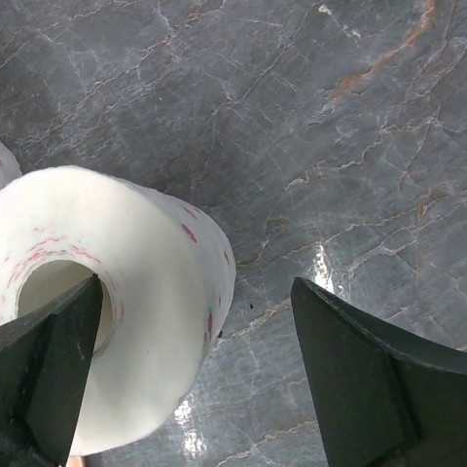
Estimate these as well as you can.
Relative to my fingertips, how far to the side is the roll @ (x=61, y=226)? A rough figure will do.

5 centimeters to the left, roughly.

